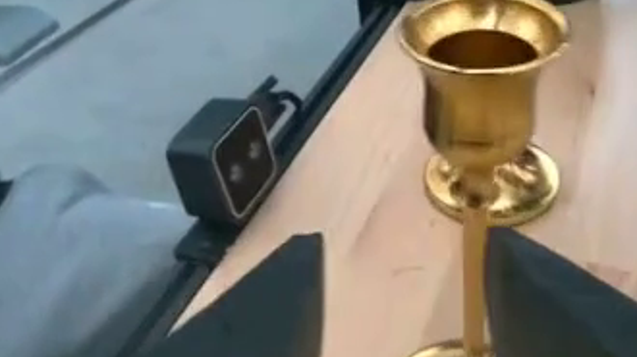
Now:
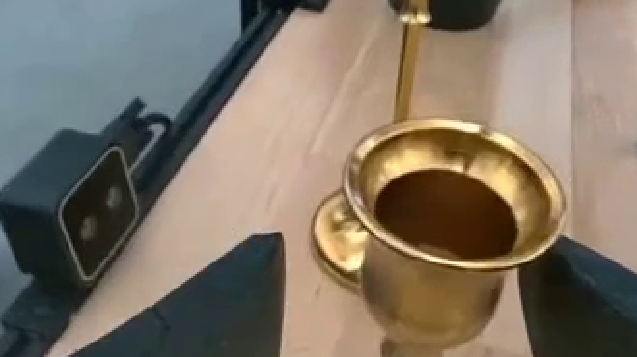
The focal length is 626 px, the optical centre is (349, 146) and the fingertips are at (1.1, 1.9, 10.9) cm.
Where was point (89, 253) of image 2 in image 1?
[239, 195]
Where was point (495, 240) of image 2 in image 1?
[522, 60]
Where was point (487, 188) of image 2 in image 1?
[513, 36]
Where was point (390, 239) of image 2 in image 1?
[439, 64]
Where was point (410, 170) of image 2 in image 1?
[456, 31]
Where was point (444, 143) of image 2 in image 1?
[479, 8]
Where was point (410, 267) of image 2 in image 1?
[458, 82]
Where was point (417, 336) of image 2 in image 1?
[473, 158]
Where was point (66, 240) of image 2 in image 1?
[220, 181]
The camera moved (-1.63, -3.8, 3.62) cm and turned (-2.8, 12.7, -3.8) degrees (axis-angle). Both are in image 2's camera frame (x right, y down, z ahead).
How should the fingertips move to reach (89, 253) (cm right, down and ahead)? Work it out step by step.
Same point in image 1: (239, 195)
Lens distortion: small
Corrected for the turn = (239, 195) rotated by (2.8, -12.7, 3.8) degrees = (86, 154)
Disparity in y = 154 − 253 = -99 px
Pixels from centre = 154 − 146 = 8 px
Depth = (focal length × move down − pixels from centre × move ahead) ÷ disparity = (626 × (-3.8) − 8 × 3.62) ÷ (-99) = (-2378.8 − 28.96) ÷ (-99) = -2407.76 ÷ (-99) = 24.3 cm
Right of the camera = (x − centre x) × depth ÷ focal length = (89 − 349) × 24.3 ÷ 626 = -10.1 cm
Down from the camera = (y − centre y) × depth ÷ focal length = (253 − 146) × 24.3 ÷ 626 = 4.2 cm
Offset = (right, down, depth) − fingertips = (-10.1, 4.2, 24.3) − (1.1, 1.9, 10.9) = (-11.2, 2.3, 13.4) cm
Between the fingers? no
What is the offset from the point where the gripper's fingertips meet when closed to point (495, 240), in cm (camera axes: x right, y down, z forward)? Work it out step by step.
Same point in image 1: (522, 60)
Lens distortion: small
Corrected for the turn = (522, 60) rotated by (2.8, -12.7, 3.8) degrees = (386, 39)
Disparity in y = 39 − 240 = -201 px
Pixels from centre = 39 − 146 = -107 px
Depth = (focal length × move down − pixels from centre × move ahead) ÷ disparity = (626 × (-3.8) − (-107) × 3.62) ÷ (-201) = (-2378.8 − (-387.34)) ÷ (-201) = -1991.46 ÷ (-201) = 9.9 cm
Right of the camera = (x − centre x) × depth ÷ focal length = (495 − 349) × 9.9 ÷ 626 = 2.3 cm
Down from the camera = (y − centre y) × depth ÷ focal length = (240 − 146) × 9.9 ÷ 626 = 1.5 cm
Offset = (right, down, depth) − fingertips = (2.3, 1.5, 9.9) − (1.1, 1.9, 10.9) = (1.2, -0.4, -1.0) cm
Between the fingers? yes
